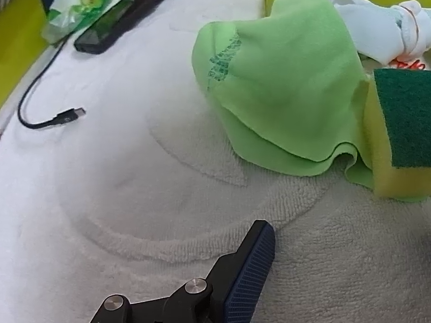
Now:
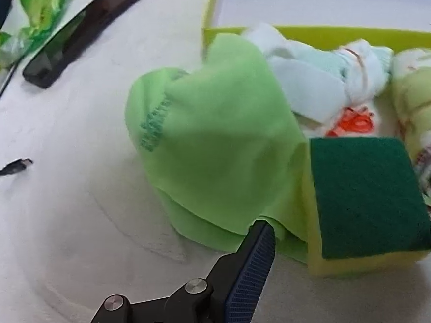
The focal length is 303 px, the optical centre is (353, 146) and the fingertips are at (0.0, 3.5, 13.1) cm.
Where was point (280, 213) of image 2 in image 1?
[346, 139]
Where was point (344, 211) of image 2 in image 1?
[412, 125]
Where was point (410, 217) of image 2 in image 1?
out of view
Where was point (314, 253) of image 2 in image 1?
[381, 170]
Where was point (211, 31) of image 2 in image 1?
out of view
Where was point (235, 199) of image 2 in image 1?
[301, 125]
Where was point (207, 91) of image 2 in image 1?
[277, 27]
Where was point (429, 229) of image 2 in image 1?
out of view
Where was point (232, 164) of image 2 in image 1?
[300, 93]
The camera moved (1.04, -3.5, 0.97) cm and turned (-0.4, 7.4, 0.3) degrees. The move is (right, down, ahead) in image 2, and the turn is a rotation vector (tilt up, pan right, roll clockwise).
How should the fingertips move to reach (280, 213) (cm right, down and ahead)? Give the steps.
In image 1: (346, 139)
Lens distortion: small
Without the rotation = (346, 139) rotated by (0.4, -7.4, -0.3) degrees = (306, 137)
Shift in y = 137 − 213 = -76 px
Pixels from centre = 137 − 146 = -9 px
Depth = (focal length × move down − pixels from centre × move ahead) / shift = (303 × (-3.5) − (-9) × 0.97) / (-76) = (-1060.5 − (-8.73)) / (-76) = -1051.77 / (-76) = 13.8 cm
Right of the camera = (x − centre x) × depth / focal length = (280 − 353) × 13.8 / 303 = -3.3 cm
Down from the camera = (y − centre y) × depth / focal length = (213 − 146) × 13.8 / 303 = 3.1 cm
From the fingertips = (right, down, depth) − fingertips = (-3.3, 3.1, 13.8) − (0.0, 3.5, 13.1) = (-3.3, -0.4, 0.7) cm
If I closed now, would that point be between the fingertips? maybe
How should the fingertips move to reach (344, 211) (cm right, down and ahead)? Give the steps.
In image 1: (412, 125)
Lens distortion: small
Without the rotation = (412, 125) rotated by (0.4, -7.4, -0.3) degrees = (372, 123)
Shift in y = 123 − 211 = -88 px
Pixels from centre = 123 − 146 = -23 px
Depth = (focal length × move down − pixels from centre × move ahead) / shift = (303 × (-3.5) − (-23) × 0.97) / (-88) = (-1060.5 − (-22.31)) / (-88) = -1038.19 / (-88) = 11.8 cm
Right of the camera = (x − centre x) × depth / focal length = (344 − 353) × 11.8 / 303 = -0.4 cm
Down from the camera = (y − centre y) × depth / focal length = (211 − 146) × 11.8 / 303 = 2.5 cm
From the fingertips = (right, down, depth) − fingertips = (-0.4, 2.5, 11.8) − (0.0, 3.5, 13.1) = (-0.4, -1.0, -1.3) cm
If I closed now, would that point be between the fingertips? maybe
